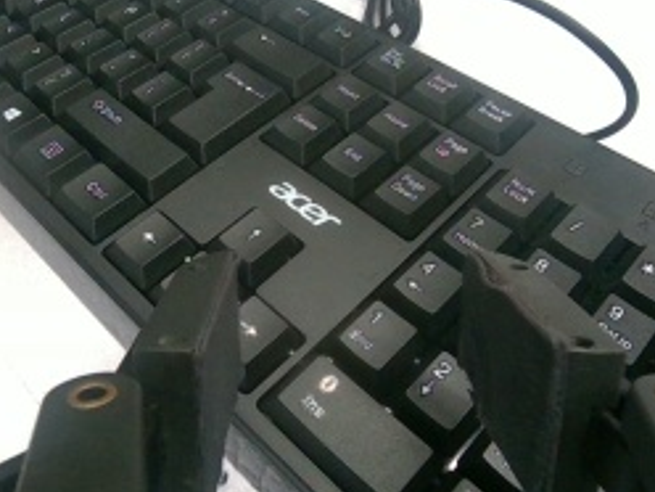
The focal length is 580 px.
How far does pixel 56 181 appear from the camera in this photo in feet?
0.521

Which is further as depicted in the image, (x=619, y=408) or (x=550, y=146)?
(x=550, y=146)

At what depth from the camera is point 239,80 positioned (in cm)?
18.1

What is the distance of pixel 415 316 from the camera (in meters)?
0.133

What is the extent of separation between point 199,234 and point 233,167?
0.083 ft

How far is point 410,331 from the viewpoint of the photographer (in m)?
0.129

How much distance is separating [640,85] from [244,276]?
0.170 metres

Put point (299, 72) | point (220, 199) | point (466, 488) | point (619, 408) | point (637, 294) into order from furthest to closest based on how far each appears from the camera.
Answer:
1. point (299, 72)
2. point (220, 199)
3. point (637, 294)
4. point (466, 488)
5. point (619, 408)

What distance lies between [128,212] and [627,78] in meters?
0.142

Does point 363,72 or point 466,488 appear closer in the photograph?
point 466,488

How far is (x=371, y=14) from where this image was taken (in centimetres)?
24.1

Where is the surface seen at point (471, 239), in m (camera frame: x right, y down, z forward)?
(0.035, -0.002, 0.145)

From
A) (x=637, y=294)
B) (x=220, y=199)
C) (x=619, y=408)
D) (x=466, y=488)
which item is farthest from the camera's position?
(x=220, y=199)

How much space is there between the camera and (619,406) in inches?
2.74

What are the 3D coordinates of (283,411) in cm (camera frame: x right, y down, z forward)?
(-0.9, 3.5, 11.9)

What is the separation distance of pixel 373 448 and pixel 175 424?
0.176 feet

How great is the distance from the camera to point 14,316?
0.499 feet

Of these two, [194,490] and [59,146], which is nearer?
[194,490]

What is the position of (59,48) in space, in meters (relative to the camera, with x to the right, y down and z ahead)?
(-0.094, -0.069, 0.198)

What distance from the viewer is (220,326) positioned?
8.3 centimetres

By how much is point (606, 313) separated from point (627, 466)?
0.245ft

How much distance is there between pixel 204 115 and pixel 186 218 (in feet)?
0.121

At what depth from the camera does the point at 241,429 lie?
0.400 feet
